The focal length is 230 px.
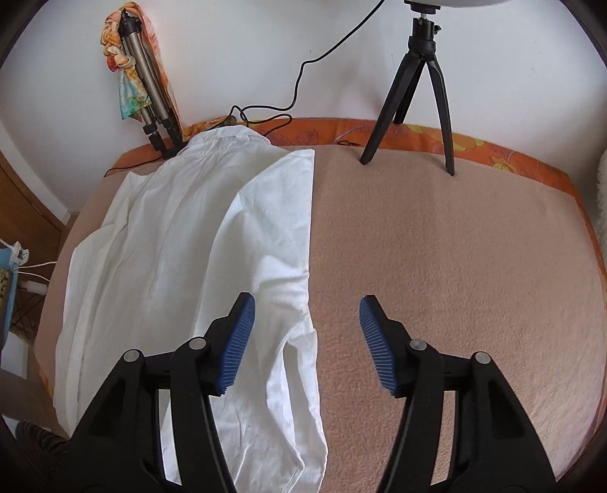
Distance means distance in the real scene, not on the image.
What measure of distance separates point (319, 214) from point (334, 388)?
0.582 feet

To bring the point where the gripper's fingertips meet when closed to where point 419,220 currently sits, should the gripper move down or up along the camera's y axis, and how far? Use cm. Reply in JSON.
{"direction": "up", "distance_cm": 5.8}

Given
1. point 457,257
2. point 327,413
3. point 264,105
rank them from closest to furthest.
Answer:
1. point 327,413
2. point 457,257
3. point 264,105

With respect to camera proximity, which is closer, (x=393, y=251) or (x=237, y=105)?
(x=393, y=251)

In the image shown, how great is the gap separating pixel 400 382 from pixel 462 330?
0.542ft

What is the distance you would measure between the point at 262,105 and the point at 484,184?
386 millimetres

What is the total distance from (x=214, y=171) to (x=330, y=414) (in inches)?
12.54

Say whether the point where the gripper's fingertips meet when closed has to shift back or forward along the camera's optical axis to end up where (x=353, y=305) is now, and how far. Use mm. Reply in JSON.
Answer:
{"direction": "forward", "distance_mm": 73}

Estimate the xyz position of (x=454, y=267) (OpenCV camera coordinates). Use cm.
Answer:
(15.5, 2.9, 20.7)

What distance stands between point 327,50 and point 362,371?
404 mm

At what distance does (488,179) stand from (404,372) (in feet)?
1.109

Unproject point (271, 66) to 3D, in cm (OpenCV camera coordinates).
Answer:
(-5.4, -27.8, 30.2)

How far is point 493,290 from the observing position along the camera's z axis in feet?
0.605

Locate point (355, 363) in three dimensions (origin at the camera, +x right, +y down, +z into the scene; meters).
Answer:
(0.043, 0.104, 0.174)

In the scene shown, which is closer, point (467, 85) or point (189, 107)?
point (467, 85)

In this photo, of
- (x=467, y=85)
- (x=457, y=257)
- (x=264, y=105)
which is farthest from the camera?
(x=264, y=105)

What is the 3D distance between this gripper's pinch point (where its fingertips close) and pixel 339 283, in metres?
0.091

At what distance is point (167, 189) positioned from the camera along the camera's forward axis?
30.9 centimetres

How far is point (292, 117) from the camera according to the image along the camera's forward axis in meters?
0.387

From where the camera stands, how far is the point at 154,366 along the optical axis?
0.196 feet

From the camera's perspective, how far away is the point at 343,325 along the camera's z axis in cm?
19.4

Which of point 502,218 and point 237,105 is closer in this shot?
point 502,218

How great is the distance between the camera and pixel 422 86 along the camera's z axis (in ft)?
0.916

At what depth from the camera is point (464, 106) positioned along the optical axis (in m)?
0.279

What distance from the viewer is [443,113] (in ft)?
0.715

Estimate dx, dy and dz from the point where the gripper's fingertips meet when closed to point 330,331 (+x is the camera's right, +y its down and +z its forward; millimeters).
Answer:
(21, 44, 63)

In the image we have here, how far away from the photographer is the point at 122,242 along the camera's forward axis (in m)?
0.277
